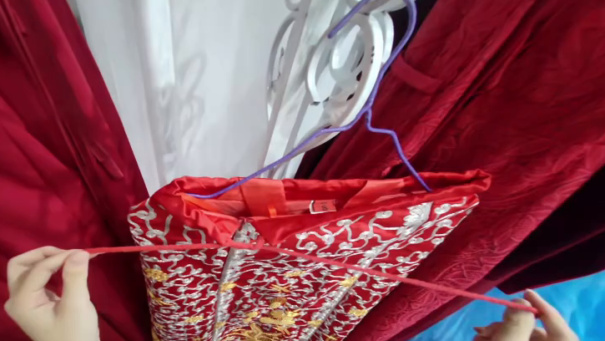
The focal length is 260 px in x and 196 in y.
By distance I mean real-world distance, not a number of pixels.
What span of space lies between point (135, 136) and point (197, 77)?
201mm

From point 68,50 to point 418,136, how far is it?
16.37 inches

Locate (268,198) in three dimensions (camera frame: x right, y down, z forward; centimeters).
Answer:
(-3.4, 3.8, 27.4)

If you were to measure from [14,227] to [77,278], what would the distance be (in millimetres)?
125

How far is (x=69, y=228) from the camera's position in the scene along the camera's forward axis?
25.5 centimetres

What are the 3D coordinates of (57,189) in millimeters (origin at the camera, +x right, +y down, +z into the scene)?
(-266, 20, 232)

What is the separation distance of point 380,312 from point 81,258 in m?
0.53

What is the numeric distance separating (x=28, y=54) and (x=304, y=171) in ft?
1.64

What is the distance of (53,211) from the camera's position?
231 millimetres

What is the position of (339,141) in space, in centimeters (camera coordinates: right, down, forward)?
(6.1, -6.5, 55.5)

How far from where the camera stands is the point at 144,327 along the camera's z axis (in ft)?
1.54

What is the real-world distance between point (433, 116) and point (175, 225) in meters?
0.34

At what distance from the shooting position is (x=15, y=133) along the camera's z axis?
185 mm

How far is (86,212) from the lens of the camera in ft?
0.93

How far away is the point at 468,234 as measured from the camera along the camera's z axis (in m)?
0.41

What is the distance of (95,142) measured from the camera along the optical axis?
29.7 centimetres

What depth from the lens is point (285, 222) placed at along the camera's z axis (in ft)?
0.78

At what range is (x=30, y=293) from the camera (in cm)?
13.5

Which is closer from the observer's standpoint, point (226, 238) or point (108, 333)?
point (226, 238)
